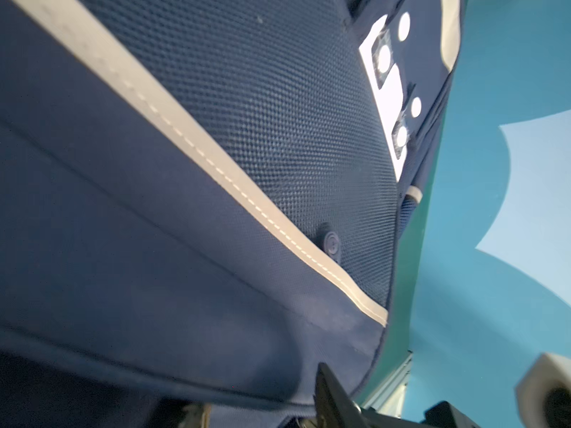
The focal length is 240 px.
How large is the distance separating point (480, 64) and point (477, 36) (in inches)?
1.79

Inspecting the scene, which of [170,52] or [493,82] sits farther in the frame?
[493,82]

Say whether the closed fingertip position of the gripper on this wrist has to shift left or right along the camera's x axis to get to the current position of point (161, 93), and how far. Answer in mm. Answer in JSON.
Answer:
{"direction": "left", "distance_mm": 20}

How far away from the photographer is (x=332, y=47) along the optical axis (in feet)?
0.32

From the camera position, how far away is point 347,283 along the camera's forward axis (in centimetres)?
12.5

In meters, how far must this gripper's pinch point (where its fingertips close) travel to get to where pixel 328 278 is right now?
0.04

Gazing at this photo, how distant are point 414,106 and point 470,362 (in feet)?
1.62

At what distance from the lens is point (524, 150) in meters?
0.42

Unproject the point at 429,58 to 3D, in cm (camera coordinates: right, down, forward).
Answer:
(10.8, -11.0, 19.6)

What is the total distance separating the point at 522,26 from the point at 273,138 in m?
0.57

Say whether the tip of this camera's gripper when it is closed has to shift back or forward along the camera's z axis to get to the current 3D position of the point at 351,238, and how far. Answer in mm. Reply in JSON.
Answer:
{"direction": "forward", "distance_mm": 37}

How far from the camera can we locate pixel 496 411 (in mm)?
446

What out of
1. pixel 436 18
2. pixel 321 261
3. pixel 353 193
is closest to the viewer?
pixel 321 261

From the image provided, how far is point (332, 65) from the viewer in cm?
9.7

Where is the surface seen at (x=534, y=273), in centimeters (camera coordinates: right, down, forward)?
(39.8, 9.0, 41.8)

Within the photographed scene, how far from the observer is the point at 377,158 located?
0.462 ft

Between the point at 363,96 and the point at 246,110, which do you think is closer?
the point at 246,110

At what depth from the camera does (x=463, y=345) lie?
0.47 metres

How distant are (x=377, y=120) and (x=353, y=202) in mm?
46

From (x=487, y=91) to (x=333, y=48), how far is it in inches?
19.71

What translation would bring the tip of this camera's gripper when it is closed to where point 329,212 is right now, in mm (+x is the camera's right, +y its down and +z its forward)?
(28, -54, 18)

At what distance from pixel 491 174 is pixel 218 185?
21.10 inches

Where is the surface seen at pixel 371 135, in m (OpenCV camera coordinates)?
(0.045, -0.038, 0.133)

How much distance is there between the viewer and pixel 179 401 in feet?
0.23

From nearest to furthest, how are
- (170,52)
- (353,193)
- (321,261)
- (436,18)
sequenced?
1. (170,52)
2. (321,261)
3. (353,193)
4. (436,18)

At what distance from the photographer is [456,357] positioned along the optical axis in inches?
18.85
